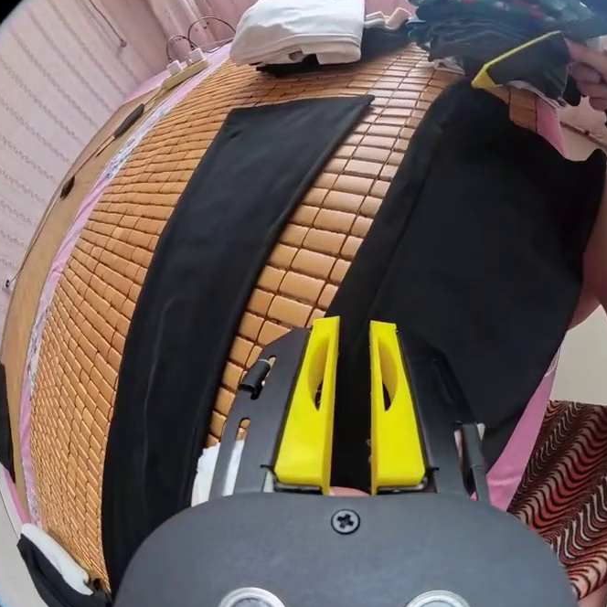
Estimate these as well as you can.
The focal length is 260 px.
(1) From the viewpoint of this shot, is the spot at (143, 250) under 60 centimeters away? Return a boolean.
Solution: true
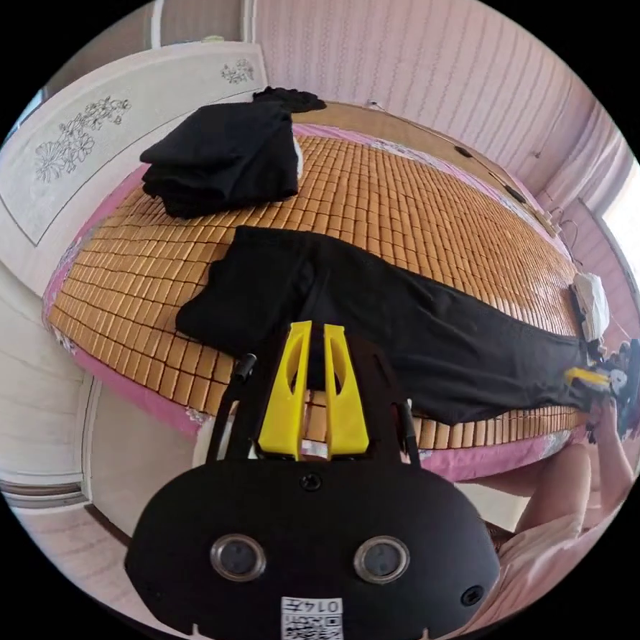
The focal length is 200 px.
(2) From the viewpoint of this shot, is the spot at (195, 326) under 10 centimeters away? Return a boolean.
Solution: false
